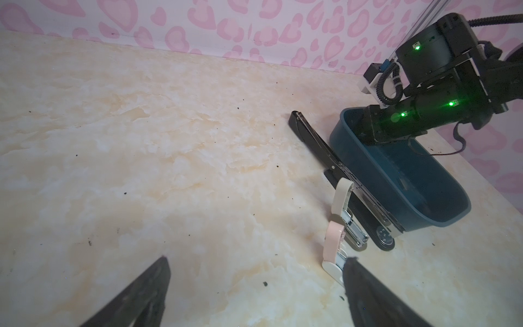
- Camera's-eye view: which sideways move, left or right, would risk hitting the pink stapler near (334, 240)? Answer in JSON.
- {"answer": "right"}
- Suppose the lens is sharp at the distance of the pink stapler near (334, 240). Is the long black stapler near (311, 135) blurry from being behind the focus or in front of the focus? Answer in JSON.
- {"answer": "behind the focus"}
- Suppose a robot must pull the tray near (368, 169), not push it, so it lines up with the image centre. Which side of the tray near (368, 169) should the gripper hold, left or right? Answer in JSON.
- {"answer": "left"}
